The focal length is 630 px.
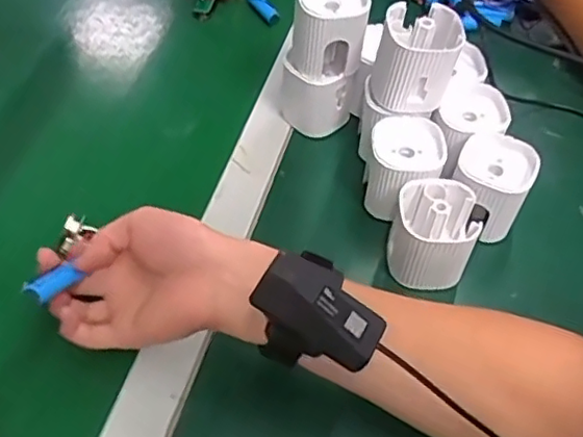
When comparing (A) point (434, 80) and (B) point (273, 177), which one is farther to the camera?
(B) point (273, 177)

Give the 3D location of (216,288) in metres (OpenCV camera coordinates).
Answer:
(-0.043, 0.040, 0.357)

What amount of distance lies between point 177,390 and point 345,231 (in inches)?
6.99

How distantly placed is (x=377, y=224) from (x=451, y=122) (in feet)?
0.353

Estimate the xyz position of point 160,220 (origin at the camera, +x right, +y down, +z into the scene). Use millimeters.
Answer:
(-79, 1, 381)

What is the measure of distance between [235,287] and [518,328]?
16.7 centimetres

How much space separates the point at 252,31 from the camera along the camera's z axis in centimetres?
67.8

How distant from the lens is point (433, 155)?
0.484m

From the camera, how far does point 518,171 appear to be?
477 mm

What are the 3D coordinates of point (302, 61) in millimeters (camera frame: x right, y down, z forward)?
(9, -129, 520)

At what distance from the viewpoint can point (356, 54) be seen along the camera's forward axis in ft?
1.659

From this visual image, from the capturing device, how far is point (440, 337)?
0.365 meters

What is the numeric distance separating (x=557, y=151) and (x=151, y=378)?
39.1cm

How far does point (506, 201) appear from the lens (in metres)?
0.464

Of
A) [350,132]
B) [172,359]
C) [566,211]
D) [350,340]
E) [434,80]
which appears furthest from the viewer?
[350,132]

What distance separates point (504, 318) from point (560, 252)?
143 mm

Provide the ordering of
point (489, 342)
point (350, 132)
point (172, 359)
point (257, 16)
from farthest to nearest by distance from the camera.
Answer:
point (257, 16) → point (350, 132) → point (172, 359) → point (489, 342)

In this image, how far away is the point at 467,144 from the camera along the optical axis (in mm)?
492

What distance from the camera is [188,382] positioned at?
421 millimetres

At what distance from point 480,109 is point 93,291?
33.2cm

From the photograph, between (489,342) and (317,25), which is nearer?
(489,342)

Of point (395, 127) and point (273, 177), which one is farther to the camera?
point (273, 177)

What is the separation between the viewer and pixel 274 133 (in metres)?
0.567
